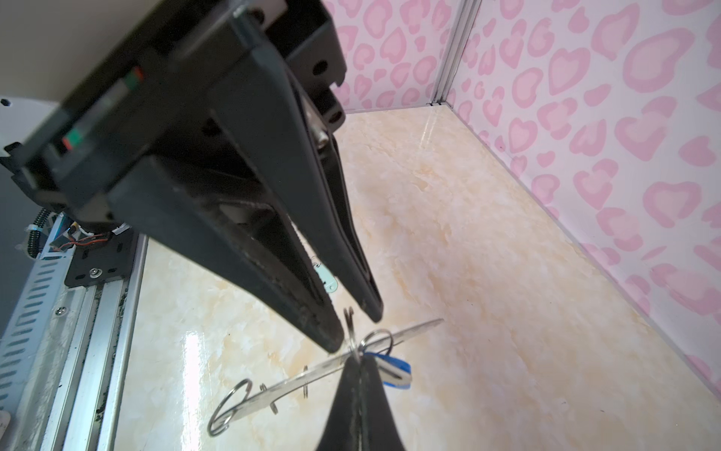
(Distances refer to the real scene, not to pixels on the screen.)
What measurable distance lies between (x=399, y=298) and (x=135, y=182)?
0.349m

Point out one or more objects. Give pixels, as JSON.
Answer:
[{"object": "blue-headed key", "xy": [397, 371]}]

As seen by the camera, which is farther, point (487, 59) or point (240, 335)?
point (487, 59)

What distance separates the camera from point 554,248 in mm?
458

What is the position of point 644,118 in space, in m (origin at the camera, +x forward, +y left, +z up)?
(0.382, -0.434, 0.153)

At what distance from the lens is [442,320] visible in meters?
0.356

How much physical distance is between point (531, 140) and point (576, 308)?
0.334 m

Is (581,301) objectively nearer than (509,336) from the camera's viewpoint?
No

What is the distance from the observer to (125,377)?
28.9 cm

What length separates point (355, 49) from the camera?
629mm

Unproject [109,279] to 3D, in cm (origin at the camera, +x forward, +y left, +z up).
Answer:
(34.1, 33.7, -6.7)

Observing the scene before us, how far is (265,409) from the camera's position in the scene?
283mm

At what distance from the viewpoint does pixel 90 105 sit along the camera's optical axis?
2.52 inches

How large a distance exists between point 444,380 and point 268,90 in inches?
14.00

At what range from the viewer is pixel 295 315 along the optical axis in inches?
3.22

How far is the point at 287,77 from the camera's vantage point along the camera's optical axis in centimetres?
6.5

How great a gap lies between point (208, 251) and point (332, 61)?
84 millimetres

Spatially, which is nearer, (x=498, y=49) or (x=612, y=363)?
(x=612, y=363)
